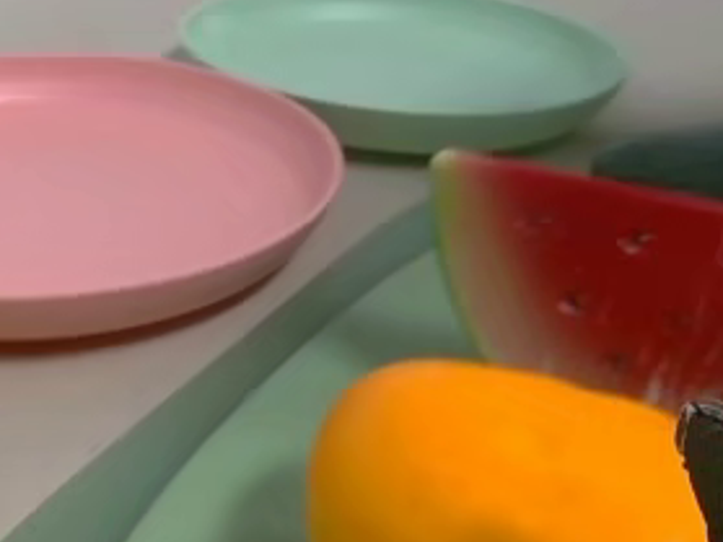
From the look of it, pixel (138, 351) is 25.9 cm from the camera.
In the real scene, pixel (151, 491) and pixel (138, 351) are separated by 5.8 cm, point to point.
Pixel (112, 385) sits 24.4 cm from the camera.
The depth of pixel (151, 491) is 20.9 cm.
The distance from the camera to pixel (561, 366) comes out to 21.9 cm.
